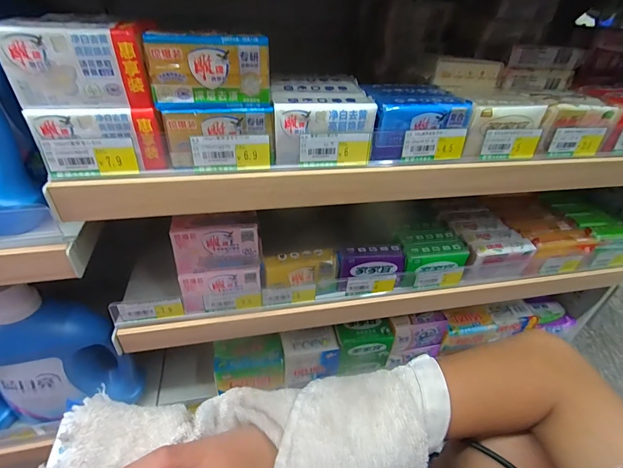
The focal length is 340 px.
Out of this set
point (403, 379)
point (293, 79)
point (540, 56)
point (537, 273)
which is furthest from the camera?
point (537, 273)

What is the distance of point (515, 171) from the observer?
47.1cm

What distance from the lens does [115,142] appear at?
0.328 m

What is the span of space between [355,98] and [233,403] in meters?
0.331

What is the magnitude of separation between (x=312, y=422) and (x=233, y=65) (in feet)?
1.000

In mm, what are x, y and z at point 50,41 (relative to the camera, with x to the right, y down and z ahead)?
(-212, -157, 276)

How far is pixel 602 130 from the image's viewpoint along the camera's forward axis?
0.444 m

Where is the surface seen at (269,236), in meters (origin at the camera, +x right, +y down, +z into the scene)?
(-0.165, 0.011, 1.333)

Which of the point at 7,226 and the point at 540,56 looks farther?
the point at 540,56

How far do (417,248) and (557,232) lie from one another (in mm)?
271

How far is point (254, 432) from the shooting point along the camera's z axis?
0.244 metres

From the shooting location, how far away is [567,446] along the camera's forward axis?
0.243m

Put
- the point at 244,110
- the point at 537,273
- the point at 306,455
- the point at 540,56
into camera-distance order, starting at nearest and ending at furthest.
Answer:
1. the point at 306,455
2. the point at 244,110
3. the point at 540,56
4. the point at 537,273

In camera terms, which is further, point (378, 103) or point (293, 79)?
point (293, 79)

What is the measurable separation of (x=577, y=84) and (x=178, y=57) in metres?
0.710

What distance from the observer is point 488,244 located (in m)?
0.563

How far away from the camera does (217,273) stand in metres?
0.468

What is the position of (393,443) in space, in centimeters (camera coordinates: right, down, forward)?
(5.8, 14.8, 24.0)

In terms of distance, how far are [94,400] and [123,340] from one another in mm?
283

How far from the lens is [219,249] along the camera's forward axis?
448 millimetres

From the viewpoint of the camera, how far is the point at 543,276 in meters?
0.626

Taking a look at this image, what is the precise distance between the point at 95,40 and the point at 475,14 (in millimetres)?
512

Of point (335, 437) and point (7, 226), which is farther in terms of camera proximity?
point (7, 226)
